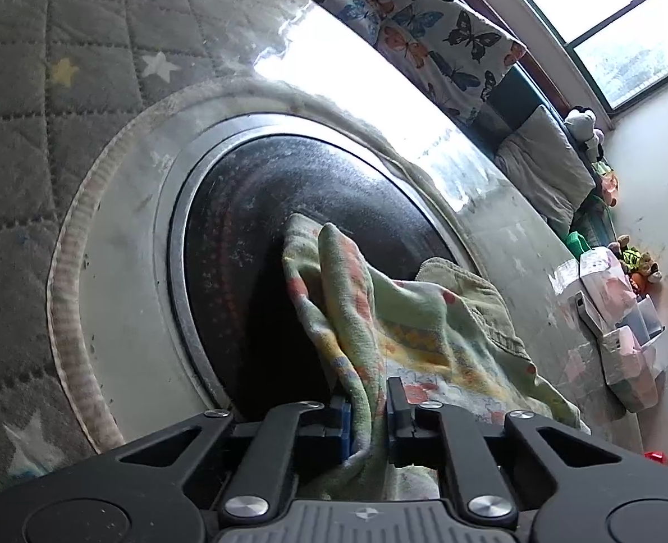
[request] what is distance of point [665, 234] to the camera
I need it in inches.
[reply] Depth: 68.8 inches.
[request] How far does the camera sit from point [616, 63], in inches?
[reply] The camera is 84.9 inches from point [616, 63].
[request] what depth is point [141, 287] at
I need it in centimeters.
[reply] I'd say 14.9 centimeters.
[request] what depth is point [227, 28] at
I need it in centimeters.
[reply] Roughly 26.6 centimeters.
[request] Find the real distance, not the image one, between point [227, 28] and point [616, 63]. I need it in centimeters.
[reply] approx 305.7 centimeters
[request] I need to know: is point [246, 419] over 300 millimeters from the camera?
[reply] Nope.
